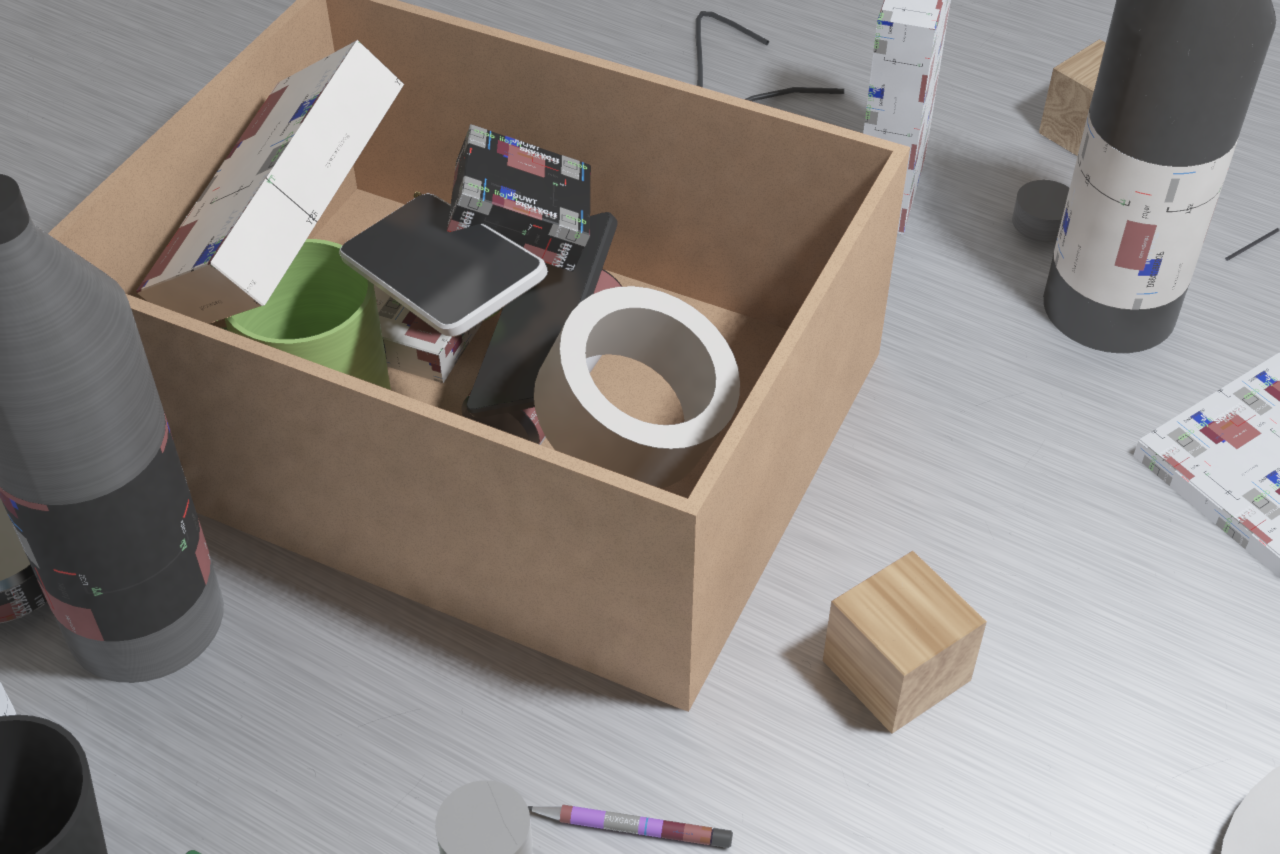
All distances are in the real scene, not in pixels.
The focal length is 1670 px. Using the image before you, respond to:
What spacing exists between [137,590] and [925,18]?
582 mm

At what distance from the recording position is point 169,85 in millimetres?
1276

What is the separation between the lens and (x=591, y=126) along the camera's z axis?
104.6 cm

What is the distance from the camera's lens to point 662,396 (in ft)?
3.460

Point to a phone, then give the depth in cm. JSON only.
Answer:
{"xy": [442, 265], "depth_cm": 93.5}

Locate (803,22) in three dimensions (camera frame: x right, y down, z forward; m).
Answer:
(0.130, -0.323, 1.329)

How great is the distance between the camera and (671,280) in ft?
3.645

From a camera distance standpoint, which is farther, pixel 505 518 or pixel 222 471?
pixel 222 471

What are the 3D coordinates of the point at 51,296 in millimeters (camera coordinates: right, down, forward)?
(-260, -58, 737)

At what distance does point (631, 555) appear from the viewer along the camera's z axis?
0.823 m

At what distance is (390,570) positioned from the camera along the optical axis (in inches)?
37.03

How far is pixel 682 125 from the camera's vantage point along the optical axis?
101.2 cm

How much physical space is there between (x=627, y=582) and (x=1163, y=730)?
0.305 m

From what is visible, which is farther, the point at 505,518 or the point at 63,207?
the point at 63,207

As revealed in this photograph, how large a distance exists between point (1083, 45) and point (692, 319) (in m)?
0.548

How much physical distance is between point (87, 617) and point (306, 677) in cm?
12.1

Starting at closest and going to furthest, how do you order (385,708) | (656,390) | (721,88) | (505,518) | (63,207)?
(505,518) < (385,708) < (656,390) < (63,207) < (721,88)

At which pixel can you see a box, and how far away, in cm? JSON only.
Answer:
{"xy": [906, 81], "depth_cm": 106.7}

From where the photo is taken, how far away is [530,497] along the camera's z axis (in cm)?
82.7
